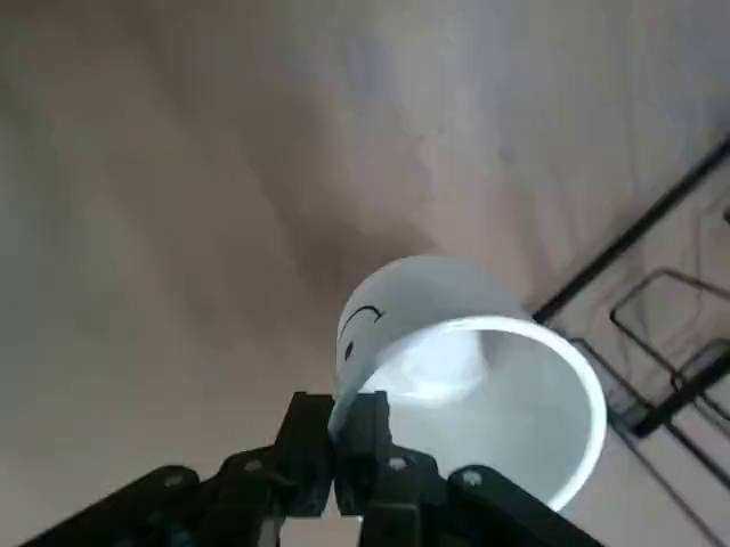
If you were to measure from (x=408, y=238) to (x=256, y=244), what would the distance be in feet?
0.305

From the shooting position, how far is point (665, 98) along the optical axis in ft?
0.803

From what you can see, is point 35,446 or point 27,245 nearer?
point 27,245

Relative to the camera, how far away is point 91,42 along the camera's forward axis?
227mm

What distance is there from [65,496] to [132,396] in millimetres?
114

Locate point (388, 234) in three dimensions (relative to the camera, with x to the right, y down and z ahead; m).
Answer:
(0.012, -0.027, 0.269)

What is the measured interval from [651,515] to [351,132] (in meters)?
0.388

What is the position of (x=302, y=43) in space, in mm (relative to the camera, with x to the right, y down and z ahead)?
(-34, -123, 230)

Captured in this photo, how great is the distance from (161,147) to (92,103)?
0.133 ft

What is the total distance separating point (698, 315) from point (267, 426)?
309 mm

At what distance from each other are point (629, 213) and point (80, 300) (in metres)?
0.347

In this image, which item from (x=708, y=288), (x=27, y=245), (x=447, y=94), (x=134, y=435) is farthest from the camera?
(x=134, y=435)

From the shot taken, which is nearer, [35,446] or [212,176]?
[212,176]

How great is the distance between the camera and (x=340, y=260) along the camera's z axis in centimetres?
27.4

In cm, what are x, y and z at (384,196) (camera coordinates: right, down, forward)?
(1.0, -4.8, 26.0)

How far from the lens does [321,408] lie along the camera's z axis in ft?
0.440

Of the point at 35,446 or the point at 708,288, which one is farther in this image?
the point at 35,446

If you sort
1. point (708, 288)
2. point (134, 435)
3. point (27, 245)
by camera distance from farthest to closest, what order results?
point (134, 435), point (708, 288), point (27, 245)

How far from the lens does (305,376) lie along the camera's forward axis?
0.997 feet

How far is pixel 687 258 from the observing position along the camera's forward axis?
0.281 m

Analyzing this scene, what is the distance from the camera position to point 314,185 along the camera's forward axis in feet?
0.842

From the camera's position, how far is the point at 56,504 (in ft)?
1.112

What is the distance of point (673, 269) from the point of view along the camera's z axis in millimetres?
283
